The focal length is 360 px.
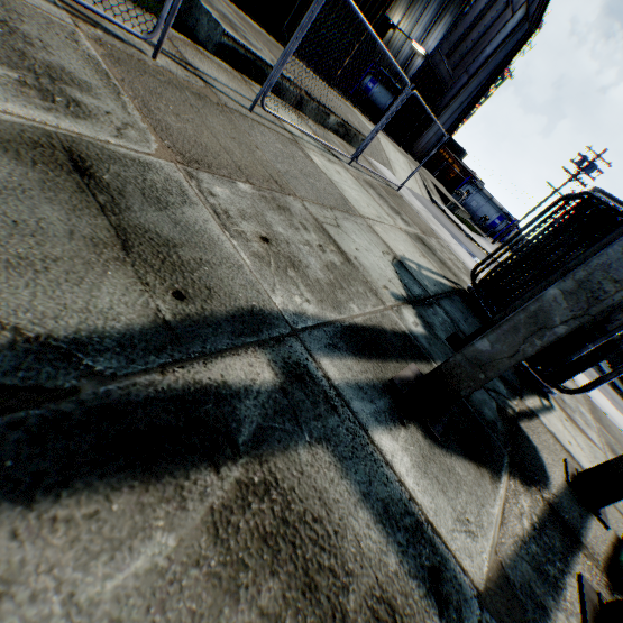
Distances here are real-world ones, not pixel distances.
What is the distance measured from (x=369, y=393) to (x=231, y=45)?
7712 millimetres

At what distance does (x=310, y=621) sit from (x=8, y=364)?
1.50 meters

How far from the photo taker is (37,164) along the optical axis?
206 cm

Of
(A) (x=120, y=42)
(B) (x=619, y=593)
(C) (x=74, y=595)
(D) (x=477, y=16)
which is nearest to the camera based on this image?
(C) (x=74, y=595)

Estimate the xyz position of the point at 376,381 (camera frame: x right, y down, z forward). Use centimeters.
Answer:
(53, 57, 295)

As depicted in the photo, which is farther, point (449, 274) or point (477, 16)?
point (477, 16)

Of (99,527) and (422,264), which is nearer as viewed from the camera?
(99,527)

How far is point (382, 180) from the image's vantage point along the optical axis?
38.4ft

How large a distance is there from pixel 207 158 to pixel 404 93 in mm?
6563

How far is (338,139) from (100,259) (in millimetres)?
10772

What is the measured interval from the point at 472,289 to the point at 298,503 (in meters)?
7.30

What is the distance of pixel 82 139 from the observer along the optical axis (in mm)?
2494

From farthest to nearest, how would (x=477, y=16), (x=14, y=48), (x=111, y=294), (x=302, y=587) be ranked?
(x=477, y=16), (x=14, y=48), (x=111, y=294), (x=302, y=587)

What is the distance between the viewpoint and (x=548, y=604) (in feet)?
8.10

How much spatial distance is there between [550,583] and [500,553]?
60 cm

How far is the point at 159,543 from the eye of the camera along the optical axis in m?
1.24

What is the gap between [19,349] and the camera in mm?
1354

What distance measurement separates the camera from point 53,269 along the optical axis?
1672 mm

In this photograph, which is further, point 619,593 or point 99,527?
point 619,593

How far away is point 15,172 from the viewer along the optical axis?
6.26ft

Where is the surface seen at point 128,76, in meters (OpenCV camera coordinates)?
(-1.90, -2.44, 3.74)

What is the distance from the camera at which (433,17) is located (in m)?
28.9

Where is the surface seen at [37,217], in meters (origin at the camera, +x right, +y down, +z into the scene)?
(-1.38, -0.48, 1.81)
